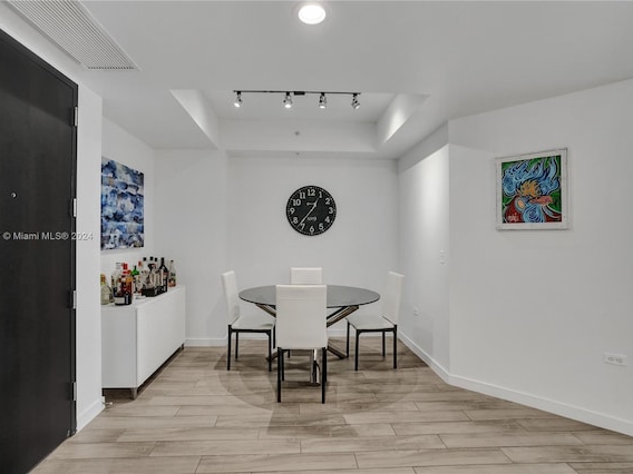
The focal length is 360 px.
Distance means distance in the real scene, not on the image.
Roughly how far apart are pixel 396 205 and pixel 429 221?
113 centimetres

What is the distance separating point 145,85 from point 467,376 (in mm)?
3523

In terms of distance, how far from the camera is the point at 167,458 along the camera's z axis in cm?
216

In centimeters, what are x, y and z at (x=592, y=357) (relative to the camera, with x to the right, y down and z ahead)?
(200, 88, 270)

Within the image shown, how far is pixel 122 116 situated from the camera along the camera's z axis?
3152 mm

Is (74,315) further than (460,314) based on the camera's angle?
No

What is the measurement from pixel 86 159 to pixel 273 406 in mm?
2305

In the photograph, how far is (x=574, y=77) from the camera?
2.52 meters

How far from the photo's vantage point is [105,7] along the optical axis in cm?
169

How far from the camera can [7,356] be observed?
1.84 metres

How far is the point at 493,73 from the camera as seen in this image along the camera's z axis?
8.09 feet

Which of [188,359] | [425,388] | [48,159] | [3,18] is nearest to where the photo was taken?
[3,18]

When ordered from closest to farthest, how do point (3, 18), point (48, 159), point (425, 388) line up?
point (3, 18), point (48, 159), point (425, 388)

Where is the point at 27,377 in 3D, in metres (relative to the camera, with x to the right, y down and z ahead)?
(-1.61, 0.78, 1.97)

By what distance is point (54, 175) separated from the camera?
2197 millimetres

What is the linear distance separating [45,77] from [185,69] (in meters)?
0.80

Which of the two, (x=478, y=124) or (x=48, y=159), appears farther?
(x=478, y=124)

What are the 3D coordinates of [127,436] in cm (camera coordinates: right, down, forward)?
(-126, 133, 239)

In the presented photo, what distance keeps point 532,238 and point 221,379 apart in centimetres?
295

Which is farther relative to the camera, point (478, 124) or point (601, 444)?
point (478, 124)

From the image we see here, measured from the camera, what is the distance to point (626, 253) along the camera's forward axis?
2.56 m

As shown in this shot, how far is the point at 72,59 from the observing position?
219 centimetres

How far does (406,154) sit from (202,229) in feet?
8.83
